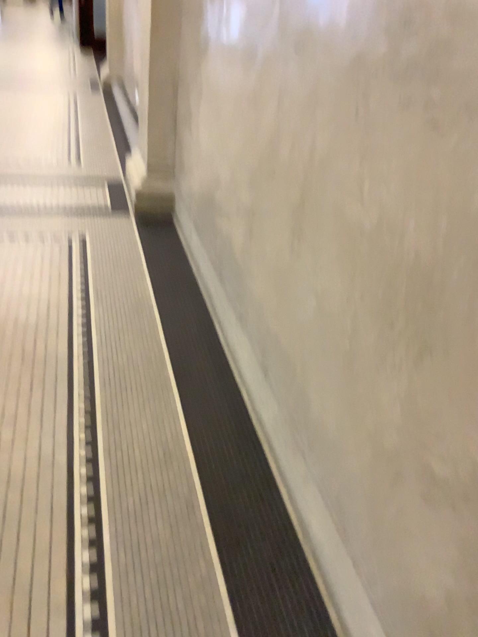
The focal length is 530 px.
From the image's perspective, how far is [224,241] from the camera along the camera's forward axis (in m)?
2.36

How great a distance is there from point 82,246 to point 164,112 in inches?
41.6

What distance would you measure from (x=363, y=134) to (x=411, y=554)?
0.90 m

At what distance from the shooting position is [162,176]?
3.58 metres

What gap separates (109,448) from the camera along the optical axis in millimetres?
1859

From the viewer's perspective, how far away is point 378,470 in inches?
46.6

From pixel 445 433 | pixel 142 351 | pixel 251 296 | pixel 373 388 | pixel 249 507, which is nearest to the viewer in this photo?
pixel 445 433

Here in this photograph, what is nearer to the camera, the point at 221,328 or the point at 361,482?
the point at 361,482

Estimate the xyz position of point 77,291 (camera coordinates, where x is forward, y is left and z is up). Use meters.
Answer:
(2.75, 0.85, 0.13)

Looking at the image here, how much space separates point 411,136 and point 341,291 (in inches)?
16.6

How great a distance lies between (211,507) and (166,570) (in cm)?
25

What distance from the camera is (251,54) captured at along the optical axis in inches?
75.2

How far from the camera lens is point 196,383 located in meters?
2.22

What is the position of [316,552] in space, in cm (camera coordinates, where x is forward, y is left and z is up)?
(153, -22, -69)

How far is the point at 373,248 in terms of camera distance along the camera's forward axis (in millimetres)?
1164

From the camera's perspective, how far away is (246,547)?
1592 millimetres

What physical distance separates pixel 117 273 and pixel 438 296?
227 centimetres

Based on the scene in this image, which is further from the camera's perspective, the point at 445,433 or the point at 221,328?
the point at 221,328

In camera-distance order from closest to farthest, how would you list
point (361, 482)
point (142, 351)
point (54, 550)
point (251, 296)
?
point (361, 482), point (54, 550), point (251, 296), point (142, 351)

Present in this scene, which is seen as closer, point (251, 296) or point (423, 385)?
point (423, 385)

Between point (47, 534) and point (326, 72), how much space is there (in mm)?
1504

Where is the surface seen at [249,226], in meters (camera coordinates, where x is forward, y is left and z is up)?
(2.01, -0.03, 0.34)

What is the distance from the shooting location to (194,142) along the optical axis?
290 centimetres
